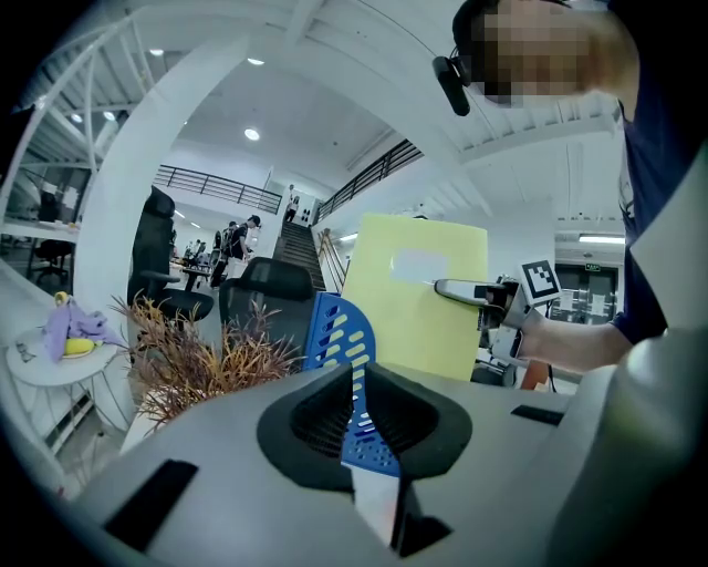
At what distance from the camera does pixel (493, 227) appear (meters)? ~2.048 meters
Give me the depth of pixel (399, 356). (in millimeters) ~241 millimeters
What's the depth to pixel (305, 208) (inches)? ~288.8 inches
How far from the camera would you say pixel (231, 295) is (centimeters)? ~63.4 centimeters
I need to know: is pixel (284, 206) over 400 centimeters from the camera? nope
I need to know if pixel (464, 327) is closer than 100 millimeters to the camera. nope
